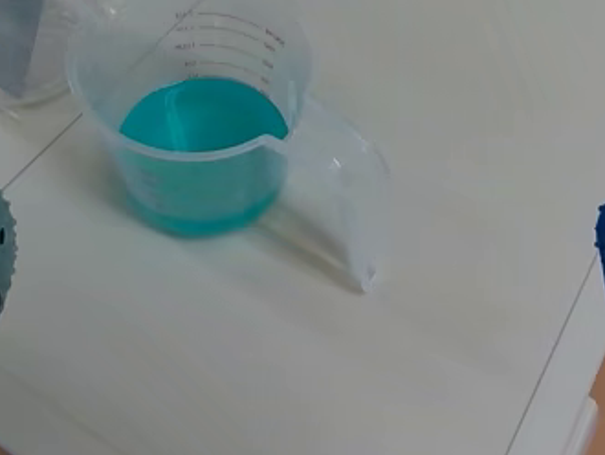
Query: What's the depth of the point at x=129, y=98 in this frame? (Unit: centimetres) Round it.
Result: 34 centimetres
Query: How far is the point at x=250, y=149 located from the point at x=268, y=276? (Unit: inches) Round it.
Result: 3 inches
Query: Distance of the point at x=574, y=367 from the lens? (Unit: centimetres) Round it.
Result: 32 centimetres
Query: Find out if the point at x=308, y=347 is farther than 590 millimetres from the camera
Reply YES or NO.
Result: NO
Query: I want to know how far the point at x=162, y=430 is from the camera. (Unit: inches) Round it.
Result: 12 inches
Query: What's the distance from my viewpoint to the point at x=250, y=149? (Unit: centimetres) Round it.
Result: 27 centimetres
